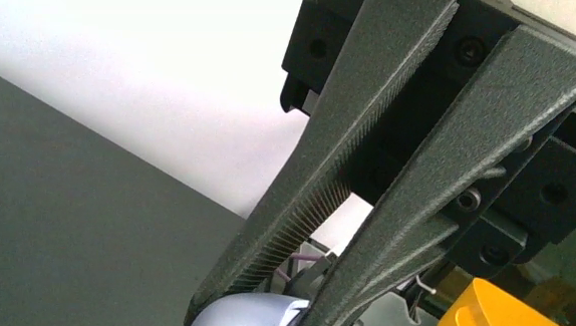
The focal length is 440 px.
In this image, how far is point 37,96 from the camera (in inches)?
27.87

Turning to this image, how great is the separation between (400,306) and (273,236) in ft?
2.449

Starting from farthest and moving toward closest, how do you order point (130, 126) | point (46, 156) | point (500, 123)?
1. point (130, 126)
2. point (46, 156)
3. point (500, 123)

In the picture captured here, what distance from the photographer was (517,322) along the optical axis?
30.23 inches

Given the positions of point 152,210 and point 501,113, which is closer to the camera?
point 501,113

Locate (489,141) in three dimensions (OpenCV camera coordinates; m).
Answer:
(0.043, -0.004, 0.093)

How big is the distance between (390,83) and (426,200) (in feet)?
0.088

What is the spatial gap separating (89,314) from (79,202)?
0.561 feet

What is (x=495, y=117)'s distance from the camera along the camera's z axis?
0.093 m

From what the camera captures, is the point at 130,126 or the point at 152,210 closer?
the point at 152,210

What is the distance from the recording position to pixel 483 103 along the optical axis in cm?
9.4

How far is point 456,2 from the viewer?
0.101 metres

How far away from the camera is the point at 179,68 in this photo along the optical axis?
0.676m

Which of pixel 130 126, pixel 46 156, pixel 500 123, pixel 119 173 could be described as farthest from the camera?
pixel 130 126

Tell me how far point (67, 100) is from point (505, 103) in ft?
2.417

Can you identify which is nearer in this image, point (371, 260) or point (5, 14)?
point (371, 260)

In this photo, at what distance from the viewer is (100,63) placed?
68.0 centimetres

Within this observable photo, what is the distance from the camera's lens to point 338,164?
9.7 centimetres

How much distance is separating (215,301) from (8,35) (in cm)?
75.1

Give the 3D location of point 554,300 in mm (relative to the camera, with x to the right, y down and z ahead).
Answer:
(1812, 936, 2906)

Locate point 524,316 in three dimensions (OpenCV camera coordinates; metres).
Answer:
(0.424, 0.276, 0.766)

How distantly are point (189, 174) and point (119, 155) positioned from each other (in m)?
0.116

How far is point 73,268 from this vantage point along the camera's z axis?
452mm
